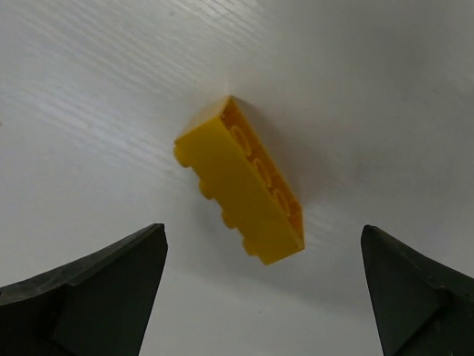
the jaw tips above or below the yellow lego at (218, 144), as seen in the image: below
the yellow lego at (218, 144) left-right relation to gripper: left
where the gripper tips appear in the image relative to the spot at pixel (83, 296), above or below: above
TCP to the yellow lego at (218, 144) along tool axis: 1cm
